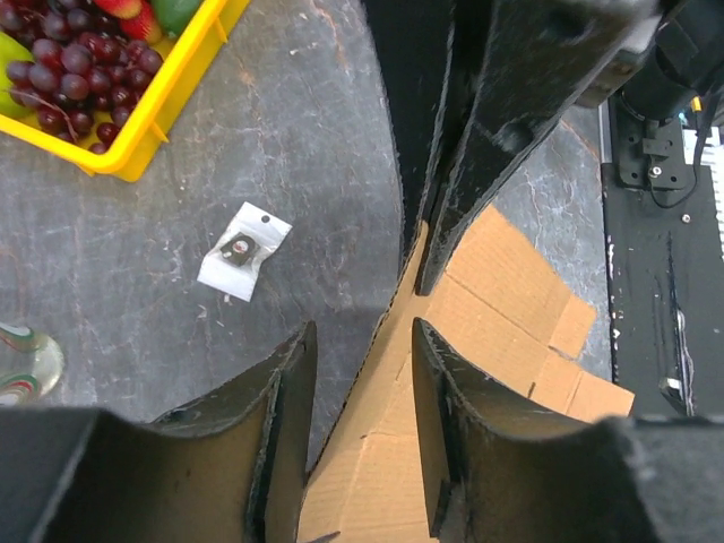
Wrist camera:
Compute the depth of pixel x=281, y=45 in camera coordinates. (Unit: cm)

46.4 cm

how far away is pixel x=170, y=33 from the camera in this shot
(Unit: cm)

41.7 cm

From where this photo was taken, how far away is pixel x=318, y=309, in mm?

399 mm

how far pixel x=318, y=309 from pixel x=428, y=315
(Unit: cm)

21.9 cm

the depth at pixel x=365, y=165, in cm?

43.5 cm

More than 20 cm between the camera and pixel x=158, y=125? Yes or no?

Yes

